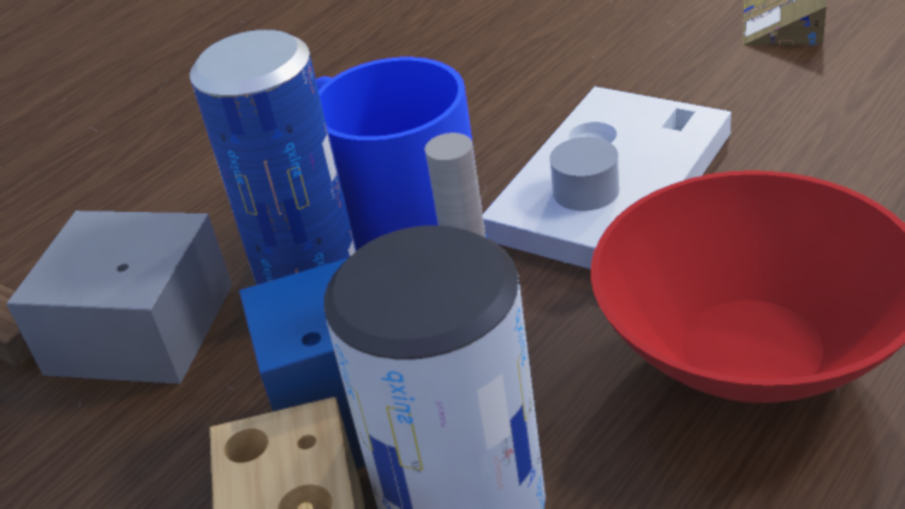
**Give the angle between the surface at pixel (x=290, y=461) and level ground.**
0 degrees

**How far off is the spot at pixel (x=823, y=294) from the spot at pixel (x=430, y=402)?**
223mm

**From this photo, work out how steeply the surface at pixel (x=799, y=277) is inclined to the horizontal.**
47 degrees

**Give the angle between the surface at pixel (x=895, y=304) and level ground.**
55 degrees

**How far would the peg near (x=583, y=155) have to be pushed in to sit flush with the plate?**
22mm

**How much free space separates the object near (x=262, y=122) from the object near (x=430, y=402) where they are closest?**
109mm

